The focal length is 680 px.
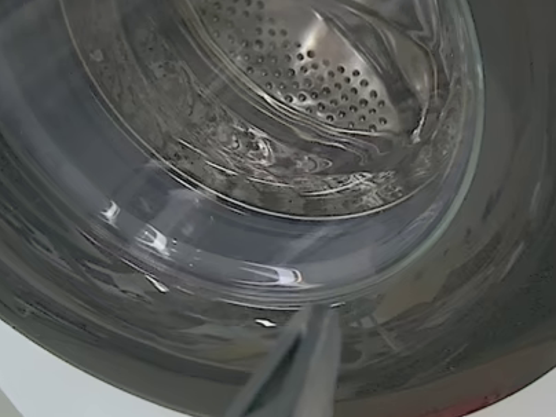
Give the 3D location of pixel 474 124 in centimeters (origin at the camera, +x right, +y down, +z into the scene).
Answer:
(10.5, -4.7, 36.6)

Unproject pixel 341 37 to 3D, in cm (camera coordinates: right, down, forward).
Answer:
(3.9, -10.3, 43.0)

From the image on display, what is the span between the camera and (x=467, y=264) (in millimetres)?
397

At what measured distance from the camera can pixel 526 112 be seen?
330 mm

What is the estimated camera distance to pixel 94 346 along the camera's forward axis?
0.54 meters

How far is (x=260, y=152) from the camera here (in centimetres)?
49.8

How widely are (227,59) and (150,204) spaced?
4.71 inches

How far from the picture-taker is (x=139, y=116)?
1.686ft

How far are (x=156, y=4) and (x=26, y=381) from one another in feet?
1.19

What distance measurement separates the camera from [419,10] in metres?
0.39

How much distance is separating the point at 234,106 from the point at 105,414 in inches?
12.64

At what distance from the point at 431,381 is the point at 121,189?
0.827 feet

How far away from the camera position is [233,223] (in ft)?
1.70

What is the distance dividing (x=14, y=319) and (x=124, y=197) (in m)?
0.12

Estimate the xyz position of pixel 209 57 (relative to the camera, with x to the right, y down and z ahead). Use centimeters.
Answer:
(-4.0, -9.6, 47.5)

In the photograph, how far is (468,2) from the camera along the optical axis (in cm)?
32.3

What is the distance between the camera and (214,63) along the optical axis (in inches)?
18.74

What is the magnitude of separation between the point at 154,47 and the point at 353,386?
0.835ft
